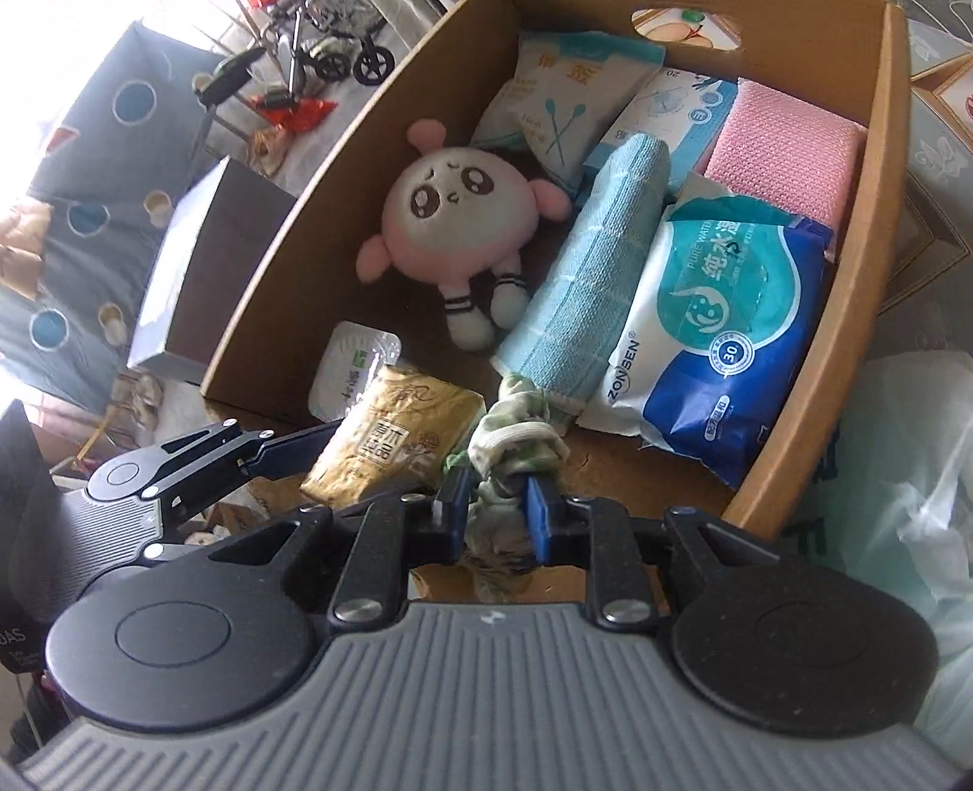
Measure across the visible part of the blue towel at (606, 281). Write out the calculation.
Actual span: about 4.5 cm
Edge pixels: (558, 254), (633, 297)
Span in pixels = sqrt((633 - 558)^2 + (297 - 254)^2) = 86 px
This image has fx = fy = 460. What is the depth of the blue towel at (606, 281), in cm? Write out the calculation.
Distance from the camera = focal length * actual span / span in pixels = 460 * 4.5 / 86 = 24.1 cm
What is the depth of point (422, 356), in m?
0.32
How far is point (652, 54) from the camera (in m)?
0.27
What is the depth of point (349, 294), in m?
0.30
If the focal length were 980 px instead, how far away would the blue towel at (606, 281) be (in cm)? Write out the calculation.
Distance from the camera = focal length * actual span / span in pixels = 980 * 4.5 / 86 = 51.3 cm
